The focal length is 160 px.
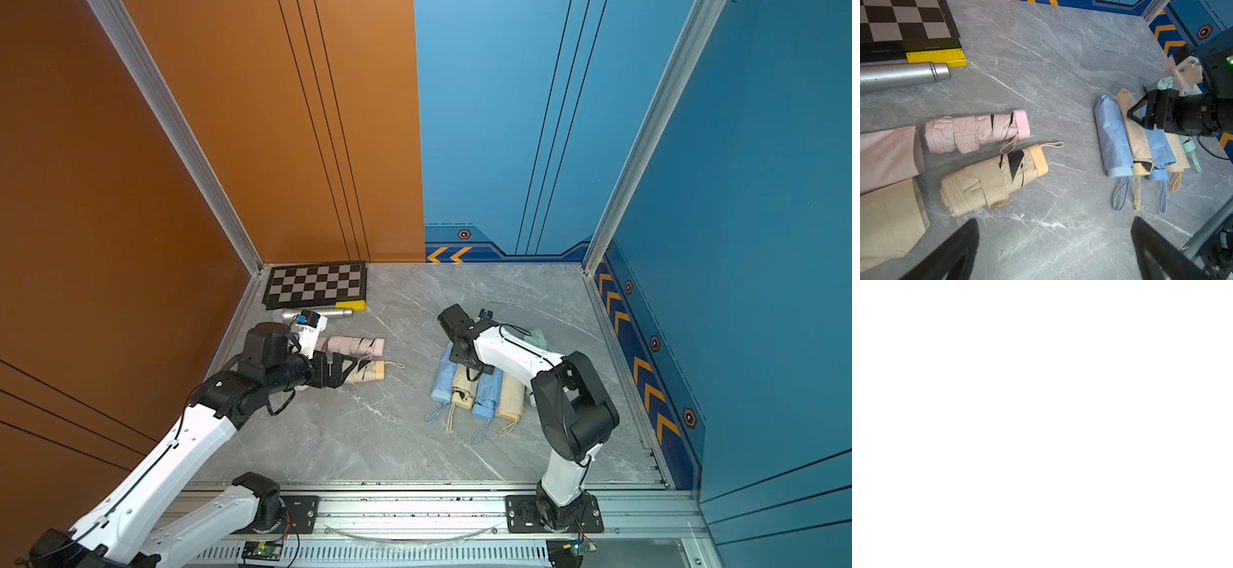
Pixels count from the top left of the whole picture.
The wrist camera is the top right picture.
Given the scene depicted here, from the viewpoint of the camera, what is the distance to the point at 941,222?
9.53 inches

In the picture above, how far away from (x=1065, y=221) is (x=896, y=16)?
451mm

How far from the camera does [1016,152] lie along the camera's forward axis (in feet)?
0.89

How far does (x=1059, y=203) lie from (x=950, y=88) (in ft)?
0.96

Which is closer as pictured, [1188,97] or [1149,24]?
[1188,97]

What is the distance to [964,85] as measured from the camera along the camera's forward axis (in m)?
0.32

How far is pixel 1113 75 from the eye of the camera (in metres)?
0.46

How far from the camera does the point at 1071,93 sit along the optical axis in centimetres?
39.1

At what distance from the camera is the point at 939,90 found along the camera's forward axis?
0.995ft

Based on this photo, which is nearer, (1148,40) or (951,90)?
(951,90)

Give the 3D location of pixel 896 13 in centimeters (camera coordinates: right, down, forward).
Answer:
(-26.0, -20.7, 28.8)

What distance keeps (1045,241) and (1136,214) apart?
210 millimetres

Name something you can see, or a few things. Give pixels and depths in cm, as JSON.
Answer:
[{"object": "flat pink sleeve", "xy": [876, 155], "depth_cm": 22.6}, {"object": "pink umbrella", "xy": [973, 133], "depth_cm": 25.6}, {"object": "cream umbrella", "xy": [987, 181], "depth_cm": 23.4}, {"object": "cream sleeve", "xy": [878, 223], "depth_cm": 20.3}]

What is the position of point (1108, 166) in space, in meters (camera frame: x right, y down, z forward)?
(0.134, 0.053, 0.327)

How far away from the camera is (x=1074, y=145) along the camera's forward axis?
0.34m

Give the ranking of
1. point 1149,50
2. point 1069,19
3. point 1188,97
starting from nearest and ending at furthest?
point 1188,97
point 1069,19
point 1149,50

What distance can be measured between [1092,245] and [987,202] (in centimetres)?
20.3

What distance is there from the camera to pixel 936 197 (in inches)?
9.83
